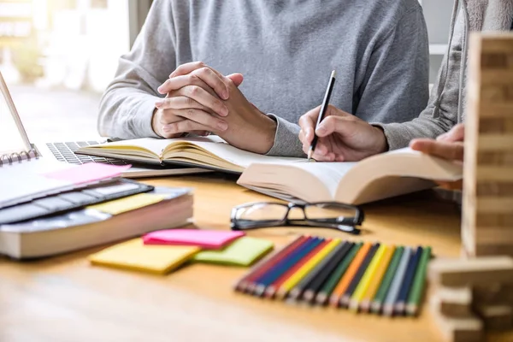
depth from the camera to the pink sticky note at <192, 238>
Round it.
89 cm
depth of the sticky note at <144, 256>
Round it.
86 cm
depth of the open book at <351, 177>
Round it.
100 cm
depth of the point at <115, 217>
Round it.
92 cm
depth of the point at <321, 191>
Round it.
103 cm
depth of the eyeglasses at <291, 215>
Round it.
102 cm
